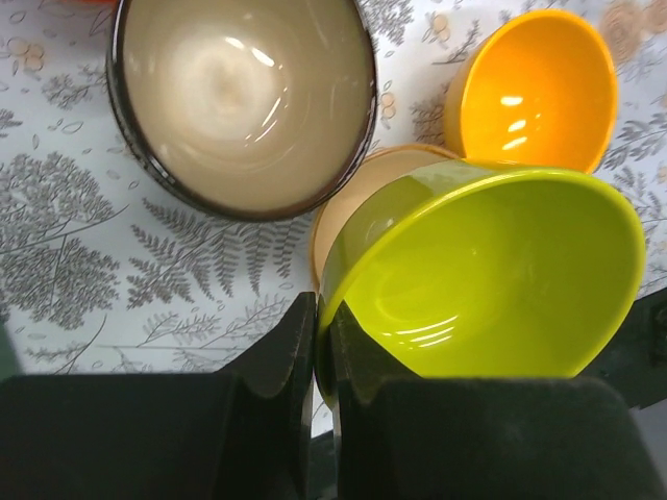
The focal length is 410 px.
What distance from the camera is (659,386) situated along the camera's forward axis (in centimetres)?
42.1

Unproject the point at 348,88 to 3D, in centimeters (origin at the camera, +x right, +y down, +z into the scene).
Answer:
(1.1, -7.7, 19.0)

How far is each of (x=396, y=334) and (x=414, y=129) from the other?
0.16 m

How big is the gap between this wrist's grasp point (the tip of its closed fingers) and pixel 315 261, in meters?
0.07

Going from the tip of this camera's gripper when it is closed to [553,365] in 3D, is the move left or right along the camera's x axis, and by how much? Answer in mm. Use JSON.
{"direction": "right", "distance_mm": 92}

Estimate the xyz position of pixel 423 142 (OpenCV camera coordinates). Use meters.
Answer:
(0.069, -0.078, 0.285)

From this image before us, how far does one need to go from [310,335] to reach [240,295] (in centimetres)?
17.6

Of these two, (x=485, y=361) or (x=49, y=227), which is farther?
(x=49, y=227)

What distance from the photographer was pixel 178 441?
31 millimetres

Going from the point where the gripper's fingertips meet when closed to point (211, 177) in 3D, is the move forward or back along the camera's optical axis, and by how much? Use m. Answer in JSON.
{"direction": "forward", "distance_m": 0.026}

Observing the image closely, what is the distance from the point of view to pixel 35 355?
0.824 ft

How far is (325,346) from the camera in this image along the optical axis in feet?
0.38

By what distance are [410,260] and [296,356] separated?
0.09 meters

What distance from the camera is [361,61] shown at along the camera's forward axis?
0.18m

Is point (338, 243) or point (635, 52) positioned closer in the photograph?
point (338, 243)

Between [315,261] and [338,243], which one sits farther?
[315,261]

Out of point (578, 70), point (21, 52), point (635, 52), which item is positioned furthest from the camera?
point (635, 52)

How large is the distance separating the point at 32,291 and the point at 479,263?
9.90 inches

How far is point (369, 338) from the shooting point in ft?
0.33

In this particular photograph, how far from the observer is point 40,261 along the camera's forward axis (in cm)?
23.9

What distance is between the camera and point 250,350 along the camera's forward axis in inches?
3.62

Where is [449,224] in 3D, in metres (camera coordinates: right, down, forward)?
(0.050, -0.012, 0.165)

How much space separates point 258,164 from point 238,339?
0.14 metres

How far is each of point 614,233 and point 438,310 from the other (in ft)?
0.25

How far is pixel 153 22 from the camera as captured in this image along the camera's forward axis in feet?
0.49

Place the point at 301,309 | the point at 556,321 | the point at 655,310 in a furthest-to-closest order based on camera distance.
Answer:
the point at 655,310 > the point at 556,321 > the point at 301,309

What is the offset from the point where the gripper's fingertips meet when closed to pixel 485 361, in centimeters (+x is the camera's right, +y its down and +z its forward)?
(7.0, 2.9, 2.6)
